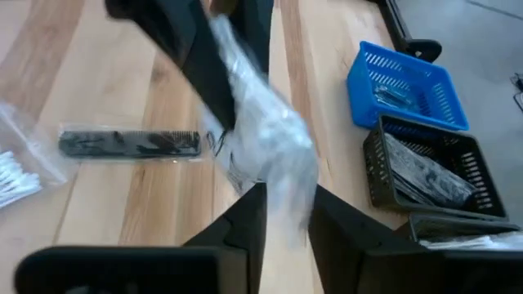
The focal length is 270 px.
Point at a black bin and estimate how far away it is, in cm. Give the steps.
Pixel: (451, 147)
Edge pixels: (365, 159), (489, 172)
Size in the image = √((489 − 365)² + (172 − 159)²) = 125 px
Real size ≈ 15.2 cm
Depth = focal length × real size ÷ size in the image = 270 × 15.2 ÷ 125 = 32.8 cm
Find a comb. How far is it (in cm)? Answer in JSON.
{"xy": [91, 144], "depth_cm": 24.5}
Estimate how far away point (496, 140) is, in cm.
200.2
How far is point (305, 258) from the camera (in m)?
0.258
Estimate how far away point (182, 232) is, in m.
0.235
